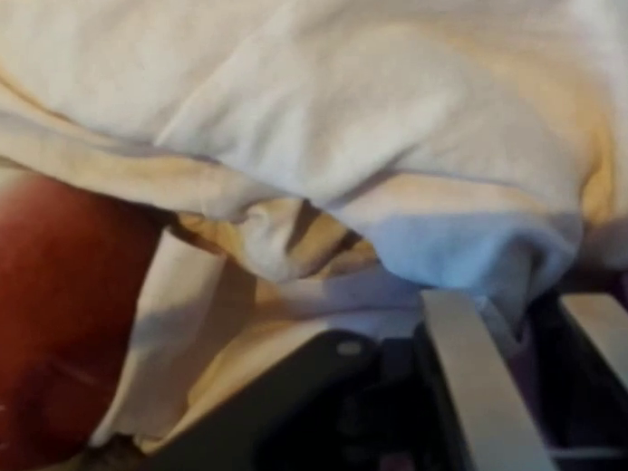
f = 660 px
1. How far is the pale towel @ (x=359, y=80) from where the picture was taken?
Around 5.1 inches.
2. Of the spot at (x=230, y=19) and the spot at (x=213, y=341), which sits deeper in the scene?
The spot at (x=213, y=341) is the more distant one.
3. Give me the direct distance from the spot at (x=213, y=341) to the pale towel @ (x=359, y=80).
Approximately 3.5 inches.
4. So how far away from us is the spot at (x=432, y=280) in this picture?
The camera is 5.4 inches from the spot at (x=432, y=280).
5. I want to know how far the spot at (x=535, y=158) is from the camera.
Depth: 5.0 inches.
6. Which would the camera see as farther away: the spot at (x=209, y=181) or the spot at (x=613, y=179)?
That would be the spot at (x=209, y=181).
